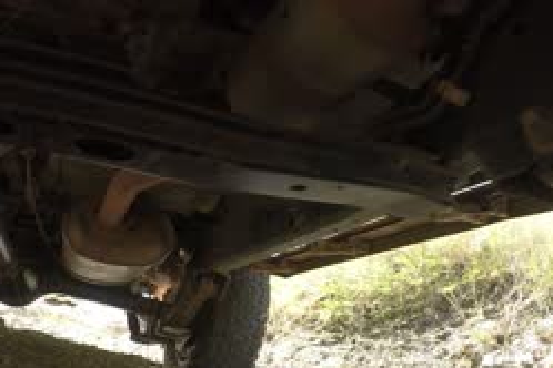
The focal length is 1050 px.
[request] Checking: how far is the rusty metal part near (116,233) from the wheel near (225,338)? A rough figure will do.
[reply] around 0.7 meters
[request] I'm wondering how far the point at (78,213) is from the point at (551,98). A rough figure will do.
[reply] around 1.6 meters
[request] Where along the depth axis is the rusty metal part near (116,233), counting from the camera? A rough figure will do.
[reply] around 3.1 meters
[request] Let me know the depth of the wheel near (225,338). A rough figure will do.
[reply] around 3.7 meters
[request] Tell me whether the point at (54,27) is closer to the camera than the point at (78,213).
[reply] yes
